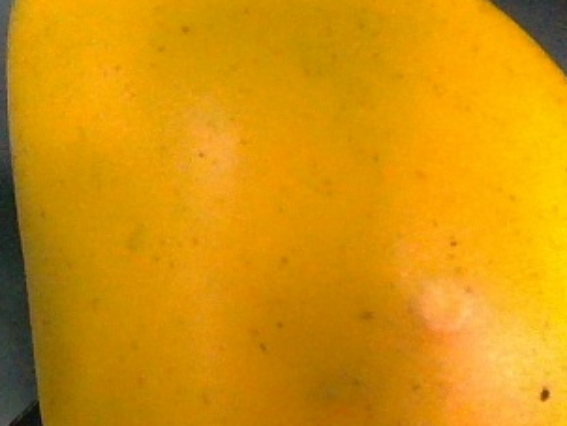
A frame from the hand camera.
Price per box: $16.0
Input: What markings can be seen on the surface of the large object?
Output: It has small dark specks scattered across its surface.
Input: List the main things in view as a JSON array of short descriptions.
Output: ["large smooth yellow-orange object", "dark grey background"]
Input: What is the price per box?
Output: $16.0 per box
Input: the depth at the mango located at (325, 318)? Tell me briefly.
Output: 61 millimeters, roughly.
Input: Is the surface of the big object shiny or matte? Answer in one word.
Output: Shiny
